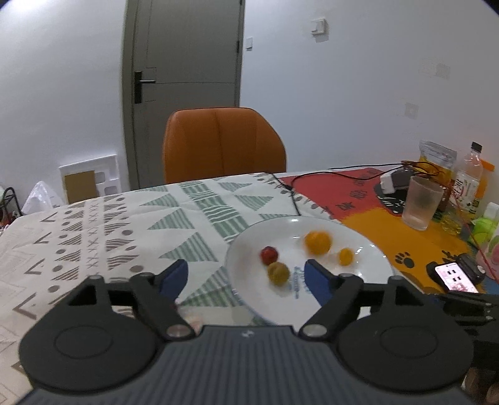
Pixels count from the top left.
The yellow-green fruit at (278, 272) width in mm?
Answer: 28 millimeters
Which one is more in the foreground, the white plate or the dark red fruit at (269, 255)?
[A] the dark red fruit [B] the white plate
Answer: B
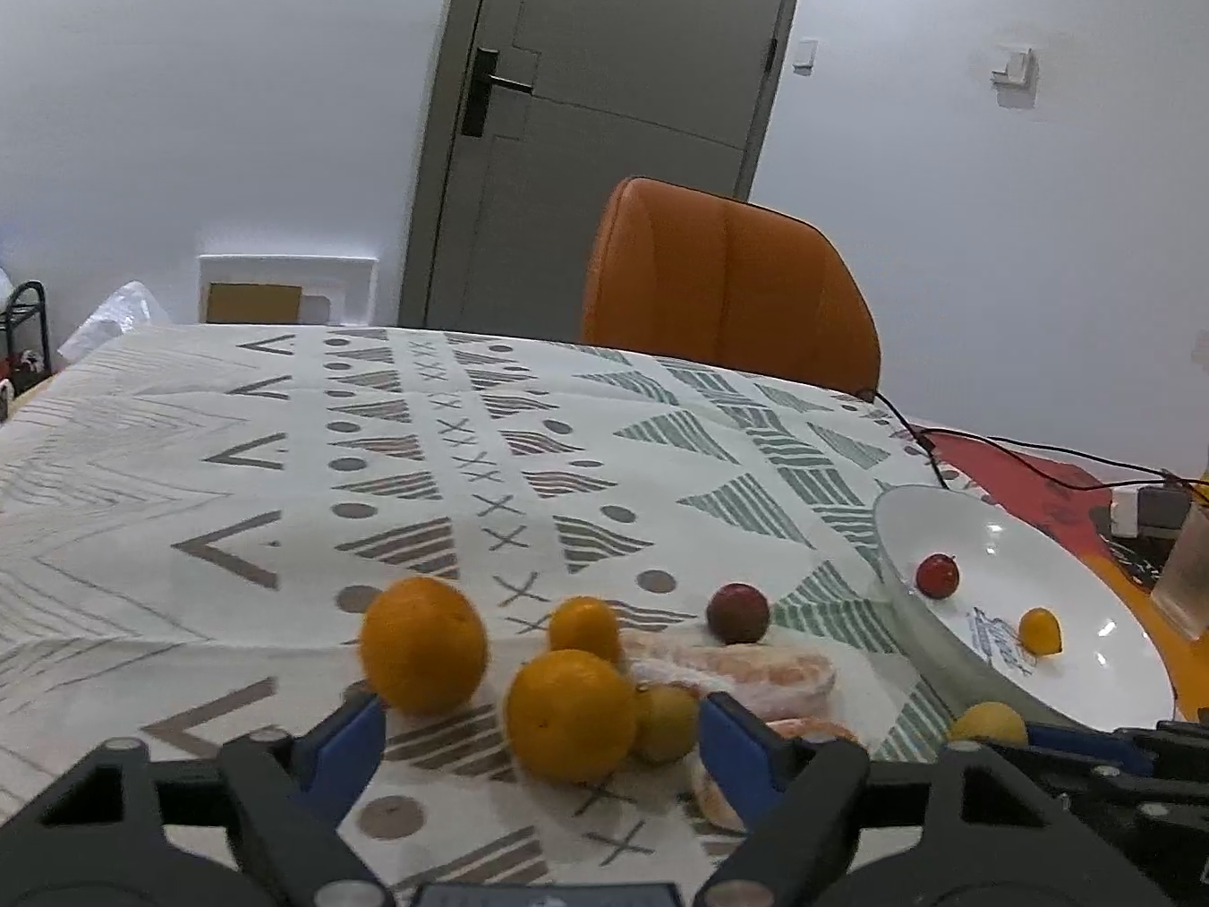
The big orange at (420, 641) width?
[A] 38 millimeters [B] 110 millimeters [C] 65 millimeters [D] 22 millimeters
Answer: A
Which one is more in the foreground, the white plate or the yellow-green fruit at (664, 709)?
[A] the white plate [B] the yellow-green fruit
Answer: B
